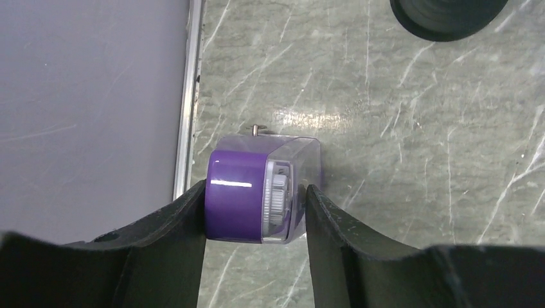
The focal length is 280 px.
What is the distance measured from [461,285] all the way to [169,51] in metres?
0.364

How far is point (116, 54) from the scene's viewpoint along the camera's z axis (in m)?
0.256

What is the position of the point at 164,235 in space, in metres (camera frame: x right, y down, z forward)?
(-0.031, 0.023, 0.079)

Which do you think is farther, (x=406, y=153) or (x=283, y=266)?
(x=283, y=266)

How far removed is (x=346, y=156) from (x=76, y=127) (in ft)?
0.835

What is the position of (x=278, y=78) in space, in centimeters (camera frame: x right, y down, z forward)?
(0.8, -8.8, 31.6)

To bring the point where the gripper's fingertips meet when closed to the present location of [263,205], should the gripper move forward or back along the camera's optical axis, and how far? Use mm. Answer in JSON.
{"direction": "back", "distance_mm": 31}

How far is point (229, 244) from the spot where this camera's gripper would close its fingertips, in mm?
206

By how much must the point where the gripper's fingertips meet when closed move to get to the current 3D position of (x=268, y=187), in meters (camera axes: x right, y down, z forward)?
(0.005, -0.004, -0.030)

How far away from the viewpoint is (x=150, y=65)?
303 millimetres

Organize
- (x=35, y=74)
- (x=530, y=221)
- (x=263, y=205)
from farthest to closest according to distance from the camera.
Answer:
(x=530, y=221) > (x=35, y=74) > (x=263, y=205)

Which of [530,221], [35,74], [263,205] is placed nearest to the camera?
[263,205]

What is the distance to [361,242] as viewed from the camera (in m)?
0.074

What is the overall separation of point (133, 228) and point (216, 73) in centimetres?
27.5

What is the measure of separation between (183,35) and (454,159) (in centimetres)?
34.7

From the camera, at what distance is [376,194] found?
0.297 metres

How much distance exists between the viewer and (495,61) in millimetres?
274

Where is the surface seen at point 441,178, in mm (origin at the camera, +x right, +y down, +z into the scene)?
(176, 23, 285)

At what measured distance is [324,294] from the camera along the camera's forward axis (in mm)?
104

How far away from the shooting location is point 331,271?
9.1 cm

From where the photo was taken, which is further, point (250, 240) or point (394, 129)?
point (394, 129)

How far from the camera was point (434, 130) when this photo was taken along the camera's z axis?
0.286 meters

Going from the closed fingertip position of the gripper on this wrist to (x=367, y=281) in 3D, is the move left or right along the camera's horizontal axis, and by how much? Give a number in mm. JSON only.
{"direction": "right", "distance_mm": 27}

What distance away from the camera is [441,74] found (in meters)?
0.284

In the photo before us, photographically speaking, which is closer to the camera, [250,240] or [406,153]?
[250,240]

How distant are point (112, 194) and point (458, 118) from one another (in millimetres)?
355

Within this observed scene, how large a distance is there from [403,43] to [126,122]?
0.977ft
